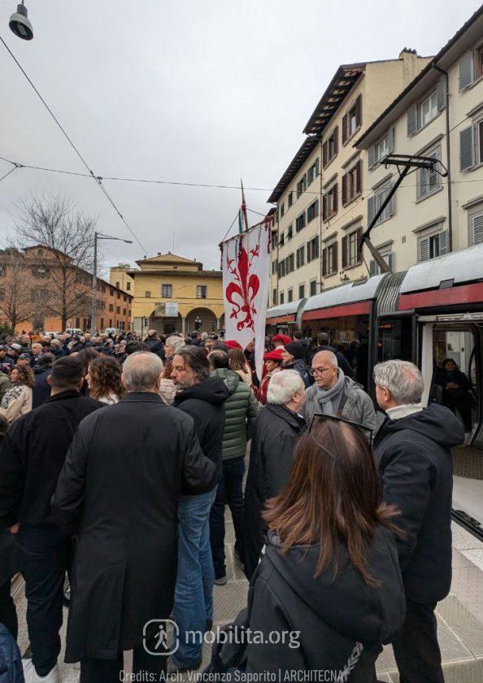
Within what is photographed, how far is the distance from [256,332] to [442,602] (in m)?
3.29

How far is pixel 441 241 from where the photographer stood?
14.4m

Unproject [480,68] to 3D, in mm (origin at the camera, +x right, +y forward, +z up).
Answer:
(8083, 12789, 9240)

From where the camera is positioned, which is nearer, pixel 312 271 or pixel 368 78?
pixel 368 78

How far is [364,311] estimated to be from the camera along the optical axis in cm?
766

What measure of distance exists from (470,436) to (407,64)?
70.0ft

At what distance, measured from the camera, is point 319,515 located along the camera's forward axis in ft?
3.76

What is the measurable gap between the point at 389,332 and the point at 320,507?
19.3 ft

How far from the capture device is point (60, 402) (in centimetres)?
235

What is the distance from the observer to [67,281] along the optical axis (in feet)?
72.4

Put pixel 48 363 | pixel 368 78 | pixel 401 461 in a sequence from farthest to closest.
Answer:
1. pixel 368 78
2. pixel 48 363
3. pixel 401 461

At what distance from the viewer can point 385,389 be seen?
2.13 meters

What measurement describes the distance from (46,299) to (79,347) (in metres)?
19.2

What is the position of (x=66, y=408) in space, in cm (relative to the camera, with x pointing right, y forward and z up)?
(-108, 234, -42)

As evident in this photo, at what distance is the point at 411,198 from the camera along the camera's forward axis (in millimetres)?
16250

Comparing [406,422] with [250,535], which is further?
[250,535]

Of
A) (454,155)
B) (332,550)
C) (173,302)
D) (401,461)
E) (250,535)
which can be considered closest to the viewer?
(332,550)

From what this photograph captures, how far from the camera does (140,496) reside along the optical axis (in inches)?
74.4

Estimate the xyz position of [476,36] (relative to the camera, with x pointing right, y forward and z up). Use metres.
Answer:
(7.80, 12.56, 10.16)

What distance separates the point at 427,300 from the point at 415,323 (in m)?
0.41

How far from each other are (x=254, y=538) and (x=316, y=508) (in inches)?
71.0

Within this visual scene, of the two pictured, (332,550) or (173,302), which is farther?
(173,302)

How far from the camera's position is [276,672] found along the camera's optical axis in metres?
1.03
